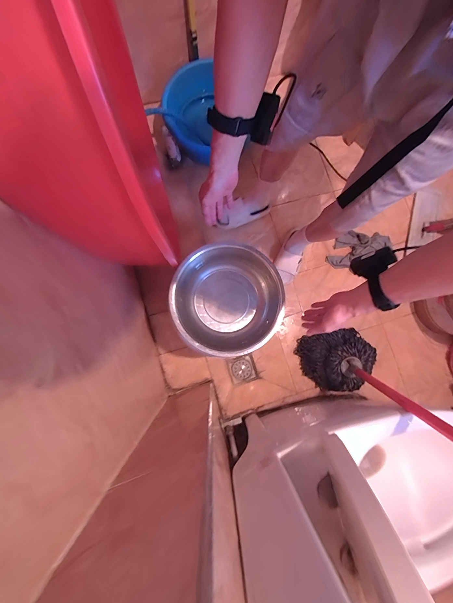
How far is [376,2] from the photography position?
382 mm

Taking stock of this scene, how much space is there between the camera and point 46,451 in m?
0.285

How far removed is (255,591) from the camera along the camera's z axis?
1.064 ft

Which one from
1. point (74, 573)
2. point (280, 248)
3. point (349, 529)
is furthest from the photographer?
point (280, 248)

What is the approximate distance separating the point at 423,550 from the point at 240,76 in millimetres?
1031

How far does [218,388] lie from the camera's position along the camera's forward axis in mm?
1006

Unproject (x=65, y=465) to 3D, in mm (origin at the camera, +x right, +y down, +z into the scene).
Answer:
(-197, 200, 308)

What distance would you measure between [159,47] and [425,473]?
5.774ft

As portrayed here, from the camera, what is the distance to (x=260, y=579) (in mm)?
336

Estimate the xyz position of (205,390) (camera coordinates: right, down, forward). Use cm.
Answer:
(-8.5, 35.3, 100.4)

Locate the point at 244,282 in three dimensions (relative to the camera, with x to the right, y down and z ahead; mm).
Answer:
(49, -53, 703)

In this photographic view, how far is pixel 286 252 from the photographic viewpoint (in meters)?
1.043

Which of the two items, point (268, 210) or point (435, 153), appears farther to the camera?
point (268, 210)

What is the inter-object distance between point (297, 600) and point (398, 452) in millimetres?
679

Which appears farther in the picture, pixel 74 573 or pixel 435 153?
pixel 435 153

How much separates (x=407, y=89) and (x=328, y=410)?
90.6cm

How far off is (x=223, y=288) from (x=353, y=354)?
57.8cm

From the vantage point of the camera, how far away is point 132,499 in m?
0.341

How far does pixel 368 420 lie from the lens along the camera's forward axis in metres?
0.622

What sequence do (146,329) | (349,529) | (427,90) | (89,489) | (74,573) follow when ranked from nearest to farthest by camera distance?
(74,573)
(89,489)
(427,90)
(349,529)
(146,329)

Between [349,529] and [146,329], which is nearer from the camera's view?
[349,529]

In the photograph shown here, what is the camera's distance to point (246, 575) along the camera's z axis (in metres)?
0.350

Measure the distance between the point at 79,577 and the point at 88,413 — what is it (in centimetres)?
19.8
